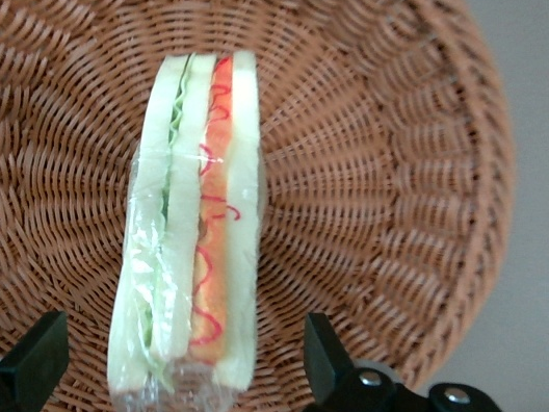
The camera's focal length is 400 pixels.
pixel of the round reddish-brown wicker basket ... <382, 142>
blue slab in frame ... no
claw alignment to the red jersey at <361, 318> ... red jersey not visible
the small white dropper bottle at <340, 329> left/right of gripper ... can't see any small white dropper bottle
